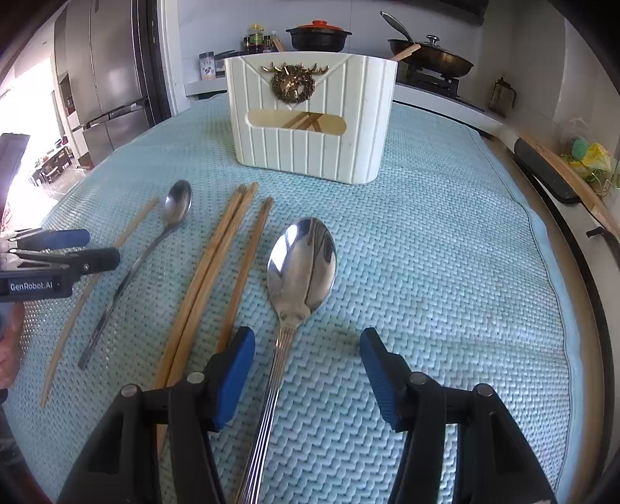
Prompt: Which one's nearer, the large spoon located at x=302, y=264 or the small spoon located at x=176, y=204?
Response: the large spoon

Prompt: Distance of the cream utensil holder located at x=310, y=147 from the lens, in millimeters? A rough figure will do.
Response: 199 millimeters

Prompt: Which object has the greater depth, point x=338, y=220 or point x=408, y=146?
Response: point x=408, y=146

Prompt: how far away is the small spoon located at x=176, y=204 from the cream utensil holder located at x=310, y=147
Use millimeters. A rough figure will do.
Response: 128 millimeters

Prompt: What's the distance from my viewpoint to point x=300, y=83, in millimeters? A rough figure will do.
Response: 150 millimeters

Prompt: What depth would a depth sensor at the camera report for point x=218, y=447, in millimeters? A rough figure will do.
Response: 86 millimeters

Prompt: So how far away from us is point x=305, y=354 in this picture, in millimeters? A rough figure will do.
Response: 119 millimeters

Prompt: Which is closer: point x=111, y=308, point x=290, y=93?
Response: point x=111, y=308

